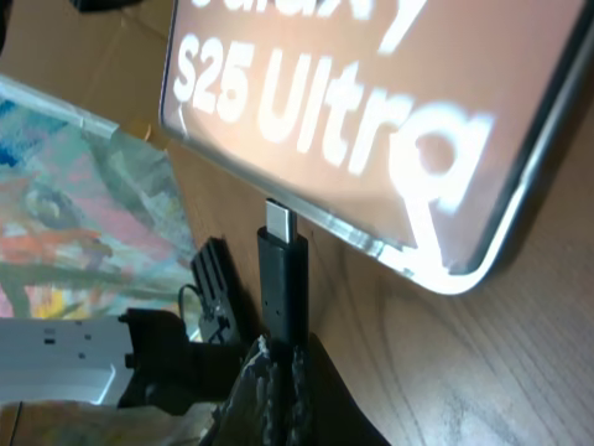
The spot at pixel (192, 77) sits 0.077 m from the camera.
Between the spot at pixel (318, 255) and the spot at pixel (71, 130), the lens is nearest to the spot at pixel (318, 255).
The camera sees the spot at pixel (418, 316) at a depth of 0.352 m.
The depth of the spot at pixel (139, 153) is 0.856 m.
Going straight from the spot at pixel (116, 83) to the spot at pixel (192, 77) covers 0.774 m.
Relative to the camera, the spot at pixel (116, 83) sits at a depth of 0.741 m.
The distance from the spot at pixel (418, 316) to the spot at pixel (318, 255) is 0.137 m.
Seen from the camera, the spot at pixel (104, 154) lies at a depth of 0.827 m.
